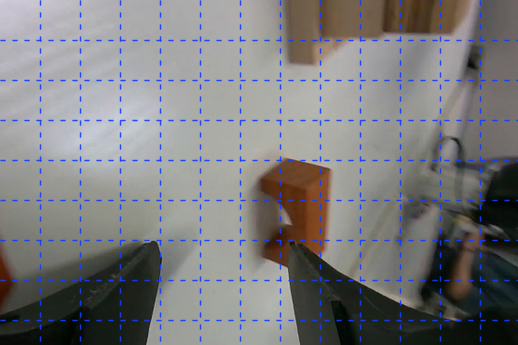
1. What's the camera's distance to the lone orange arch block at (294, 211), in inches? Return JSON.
{"answer_in": 8.1}
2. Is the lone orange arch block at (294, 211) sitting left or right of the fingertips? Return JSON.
{"answer": "right"}
